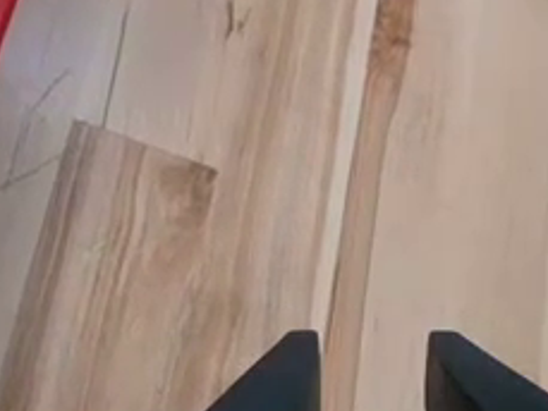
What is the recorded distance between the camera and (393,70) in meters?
0.27

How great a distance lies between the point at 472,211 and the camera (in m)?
0.27

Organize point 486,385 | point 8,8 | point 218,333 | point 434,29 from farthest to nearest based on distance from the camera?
point 434,29 → point 218,333 → point 8,8 → point 486,385

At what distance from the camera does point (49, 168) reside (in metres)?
0.21

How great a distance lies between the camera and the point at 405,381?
245 millimetres

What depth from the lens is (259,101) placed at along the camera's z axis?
244 millimetres

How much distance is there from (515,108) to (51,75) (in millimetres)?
173

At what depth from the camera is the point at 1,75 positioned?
0.21 meters

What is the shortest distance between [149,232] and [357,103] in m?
0.09

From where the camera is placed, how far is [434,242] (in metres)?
0.26

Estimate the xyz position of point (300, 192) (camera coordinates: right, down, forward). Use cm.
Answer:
(0.8, -0.4, 24.3)

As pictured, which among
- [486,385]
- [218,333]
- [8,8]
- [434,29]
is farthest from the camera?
[434,29]

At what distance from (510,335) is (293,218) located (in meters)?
0.09

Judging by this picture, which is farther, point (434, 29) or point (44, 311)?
point (434, 29)

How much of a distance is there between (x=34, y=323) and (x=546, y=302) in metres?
0.18

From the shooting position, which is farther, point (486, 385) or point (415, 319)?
point (415, 319)

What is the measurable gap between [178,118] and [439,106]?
100mm

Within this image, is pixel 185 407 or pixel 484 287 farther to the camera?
pixel 484 287

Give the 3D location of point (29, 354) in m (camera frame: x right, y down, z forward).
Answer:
(-0.061, 0.038, 0.196)

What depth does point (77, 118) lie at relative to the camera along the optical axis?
216 mm

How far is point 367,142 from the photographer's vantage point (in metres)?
0.26

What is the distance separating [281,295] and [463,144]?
0.10m

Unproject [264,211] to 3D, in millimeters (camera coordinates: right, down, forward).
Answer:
(-3, 2, 235)
